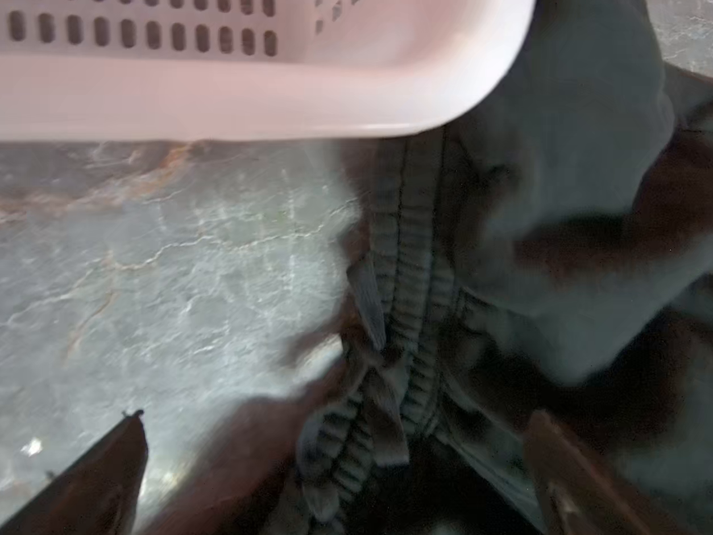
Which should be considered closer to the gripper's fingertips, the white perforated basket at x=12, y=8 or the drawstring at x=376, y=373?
drawstring
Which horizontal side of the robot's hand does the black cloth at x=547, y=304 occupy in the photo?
right
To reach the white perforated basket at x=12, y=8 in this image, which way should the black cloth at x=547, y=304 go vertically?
up
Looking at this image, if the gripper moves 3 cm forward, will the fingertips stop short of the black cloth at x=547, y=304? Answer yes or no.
yes
